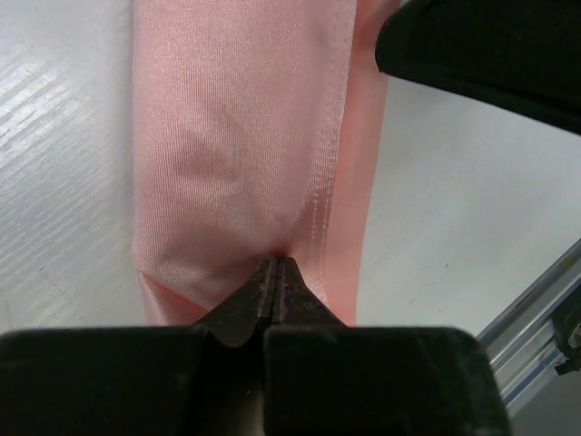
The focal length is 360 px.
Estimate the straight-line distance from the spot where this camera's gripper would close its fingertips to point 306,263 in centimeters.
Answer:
1.4

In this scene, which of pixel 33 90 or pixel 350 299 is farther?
pixel 350 299

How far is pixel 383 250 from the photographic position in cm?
18.2

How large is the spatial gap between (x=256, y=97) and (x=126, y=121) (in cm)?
4.4

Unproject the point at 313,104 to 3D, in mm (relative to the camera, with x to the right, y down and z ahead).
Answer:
(8, -46, 138)

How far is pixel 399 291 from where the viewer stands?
19.8cm

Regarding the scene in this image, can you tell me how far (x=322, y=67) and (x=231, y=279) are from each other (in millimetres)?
90

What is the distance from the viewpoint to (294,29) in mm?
125

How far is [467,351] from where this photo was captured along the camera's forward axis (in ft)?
0.107

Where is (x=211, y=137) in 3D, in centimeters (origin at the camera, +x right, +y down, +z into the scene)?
(-2.8, -2.9, 12.1)

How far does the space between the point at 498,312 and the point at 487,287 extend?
0.109ft

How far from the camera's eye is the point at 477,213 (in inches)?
8.03

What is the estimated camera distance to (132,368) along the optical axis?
0.104 feet

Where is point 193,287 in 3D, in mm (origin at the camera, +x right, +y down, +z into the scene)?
(-38, 25, 137)

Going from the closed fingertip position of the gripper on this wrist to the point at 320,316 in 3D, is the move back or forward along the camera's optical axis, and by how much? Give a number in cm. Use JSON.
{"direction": "back", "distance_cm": 6.6}

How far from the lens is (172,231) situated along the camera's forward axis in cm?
12.6

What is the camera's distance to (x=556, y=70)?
7.4 cm

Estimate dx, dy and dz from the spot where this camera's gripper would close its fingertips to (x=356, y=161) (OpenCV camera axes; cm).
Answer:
(3.3, -4.3, 0.6)

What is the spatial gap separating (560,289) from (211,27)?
31.2cm

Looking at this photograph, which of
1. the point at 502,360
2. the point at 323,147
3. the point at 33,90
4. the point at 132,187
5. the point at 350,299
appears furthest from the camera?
the point at 502,360

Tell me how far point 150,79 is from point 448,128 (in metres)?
0.136

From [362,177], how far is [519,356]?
239 mm

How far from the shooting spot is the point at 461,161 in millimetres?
185

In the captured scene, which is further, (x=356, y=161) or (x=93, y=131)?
(x=356, y=161)

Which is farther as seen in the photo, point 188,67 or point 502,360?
point 502,360

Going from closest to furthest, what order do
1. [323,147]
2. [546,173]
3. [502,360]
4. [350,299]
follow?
1. [323,147]
2. [350,299]
3. [546,173]
4. [502,360]

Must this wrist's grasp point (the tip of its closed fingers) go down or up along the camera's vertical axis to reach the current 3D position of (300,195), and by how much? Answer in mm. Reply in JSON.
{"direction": "up", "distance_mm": 27}
